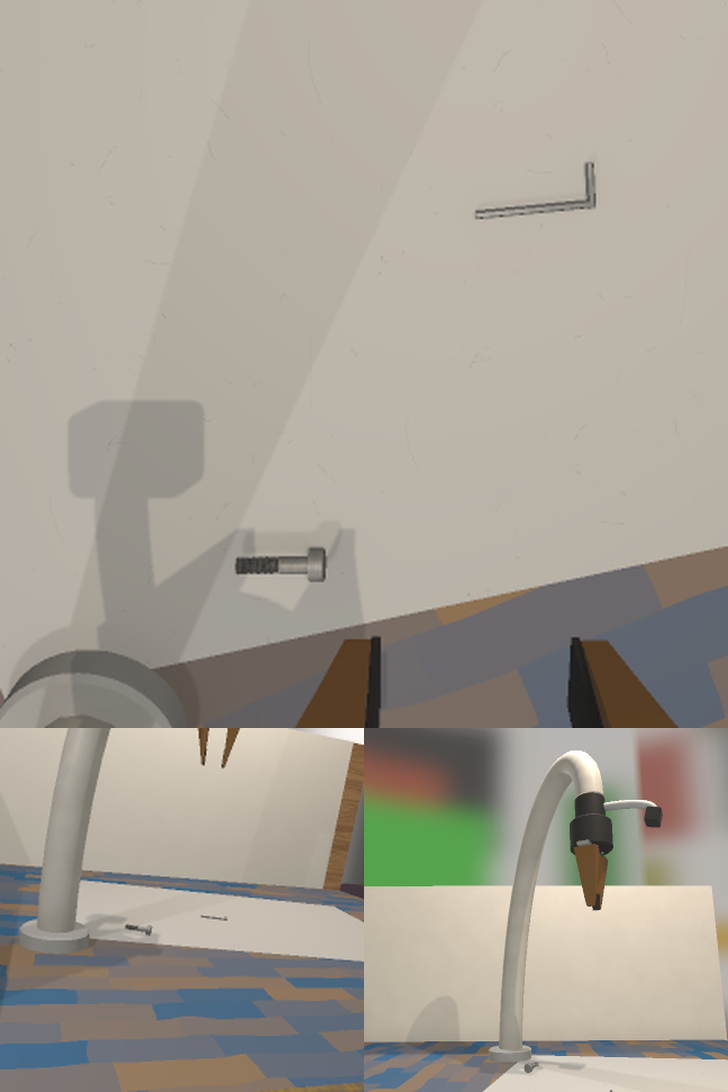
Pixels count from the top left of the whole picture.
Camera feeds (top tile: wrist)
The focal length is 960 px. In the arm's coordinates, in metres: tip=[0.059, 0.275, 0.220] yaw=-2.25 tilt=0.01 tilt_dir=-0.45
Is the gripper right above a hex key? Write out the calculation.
Hex key: at (549, 206)
Spot straight below the gripper: (438, 261)
Offset right in the picture ~ 0.046 m
Offset up in the picture ~ 0.024 m
Picture right, in the arm's axes = (cos(yaw), sin(yaw)) = (cos(-2.25), sin(-2.25)) = (-0.628, -0.778)
Picture up, in the arm's axes = (-sin(yaw), cos(yaw)) = (0.778, -0.628)
Move = offset right * picture right + offset up * picture up = 0.046 * (-0.628, -0.778) + 0.024 * (0.778, -0.628) = (-0.010, -0.051) m
Target = tip + move = (0.059, 0.275) + (-0.010, -0.051) = (0.049, 0.224) m
Length of the move = sqrt((-0.010)**2 + (-0.051)**2) = 0.052 m
Lined up (within 0.02 m)? 0.052 >= 0.02, so no
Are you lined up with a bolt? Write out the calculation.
Bolt: at (287, 565)
Spot straight below the gripper: (438, 261)
Offset right in the picture ~ -0.067 m
Offset up in the picture ~ -0.139 m
Picture right, in the arm's axes = (cos(yaw), sin(yaw)) = (cos(-2.25), sin(-2.25)) = (-0.628, -0.778)
Picture up, in the arm's axes = (-sin(yaw), cos(yaw)) = (0.778, -0.628)
Move = offset right * picture right + offset up * picture up = -0.067 * (-0.628, -0.778) + (-0.139) * (0.778, -0.628) = (-0.066, 0.139) m
Target = tip + move = (0.059, 0.275) + (-0.066, 0.139) = (-0.007, 0.414) m
Length of the move = sqrt((-0.066)**2 + 0.139**2) = 0.154 m
Lined up (within 0.02 m)? 0.154 >= 0.02, so no
